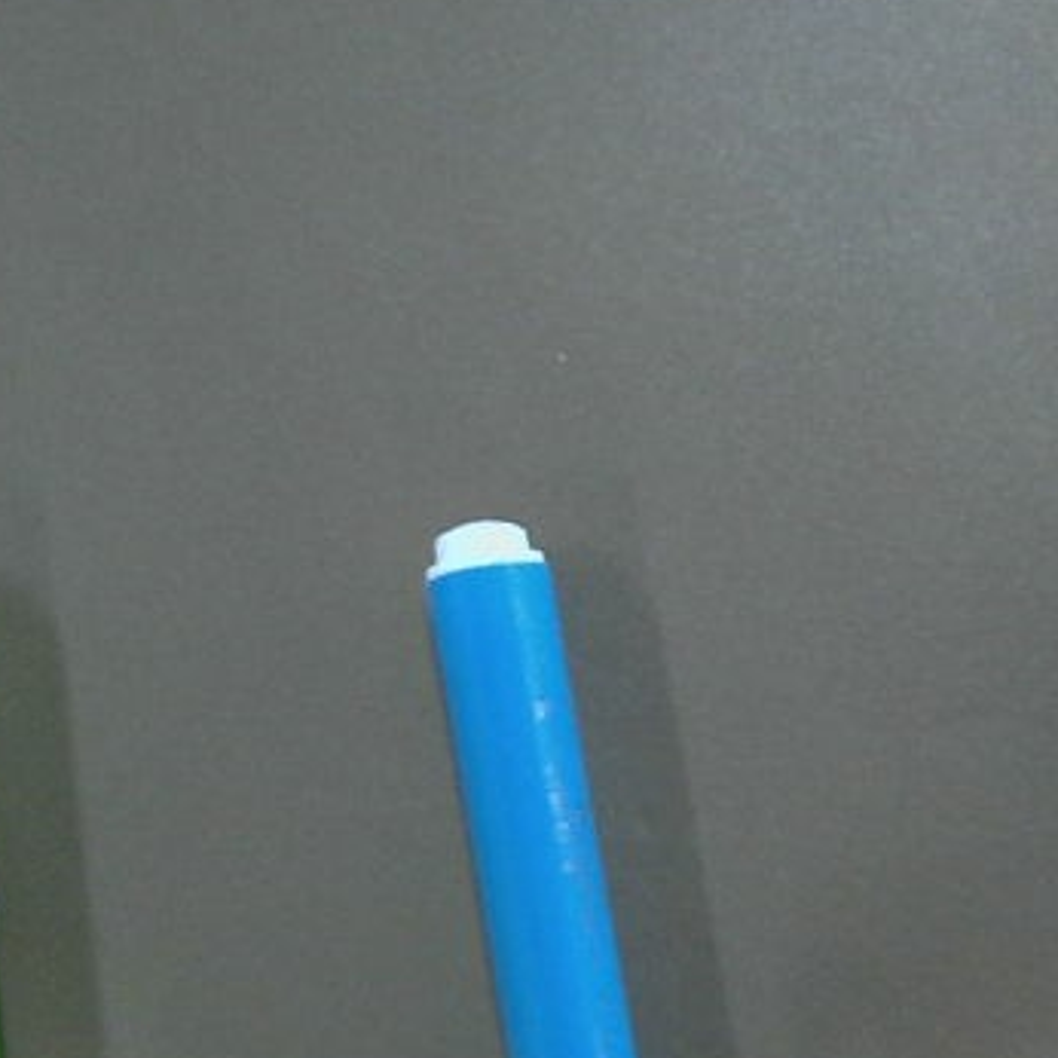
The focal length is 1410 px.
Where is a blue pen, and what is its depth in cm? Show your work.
Location: (496, 628)
Opposite edges: (486, 938), (610, 916)
Span in pixels = sqrt((610 - 486)**2 + (938 - 916)**2) = 126 px
Actual span ~ 1.5 cm
Distance = focal length * actual span / span in pixels = 1410 * 1.5 / 126 = 16.8 cm
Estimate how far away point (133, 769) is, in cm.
18.9
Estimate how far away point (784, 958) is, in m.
0.18
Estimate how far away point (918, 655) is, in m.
0.18
